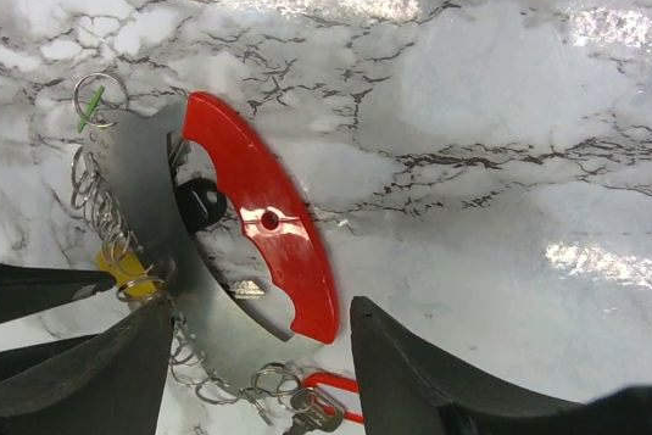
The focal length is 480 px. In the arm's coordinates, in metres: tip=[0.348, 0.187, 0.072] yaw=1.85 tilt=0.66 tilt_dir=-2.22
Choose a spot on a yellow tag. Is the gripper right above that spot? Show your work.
Yellow tag: at (131, 262)
Spot straight below the gripper: (318, 250)
Offset right in the picture ≈ -0.096 m
Offset up in the picture ≈ -0.019 m
Picture right, in the arm's axes = (cos(yaw), sin(yaw)) = (cos(1.85), sin(1.85)) = (-0.276, 0.961)
Picture up, in the arm's axes = (-sin(yaw), cos(yaw)) = (-0.961, -0.276)
Move = offset right × picture right + offset up × picture up = -0.096 × (-0.276, 0.961) + (-0.019) × (-0.961, -0.276) = (0.045, -0.087) m
New position = tip + move = (0.348, 0.187) + (0.045, -0.087) = (0.393, 0.100) m
Distance to move = √(0.045² + (-0.087)²) = 0.098 m
Lined up (within 0.02 m)? 0.098 ≥ 0.02, so no
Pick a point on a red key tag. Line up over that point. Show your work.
Red key tag: at (344, 388)
Spot straight below the gripper: (318, 250)
Offset right in the picture ≈ 0.012 m
Offset up in the picture ≈ -0.067 m
Picture right, in the arm's axes = (cos(yaw), sin(yaw)) = (cos(1.85), sin(1.85)) = (-0.276, 0.961)
Picture up, in the arm's axes = (-sin(yaw), cos(yaw)) = (-0.961, -0.276)
Move = offset right × picture right + offset up × picture up = 0.012 × (-0.276, 0.961) + (-0.067) × (-0.961, -0.276) = (0.061, 0.030) m
New position = tip + move = (0.348, 0.187) + (0.061, 0.030) = (0.409, 0.217) m
Distance to move = √(0.061² + 0.030²) = 0.068 m
Lined up before the move (within 0.02 m)? 0.068 ≥ 0.02, so no
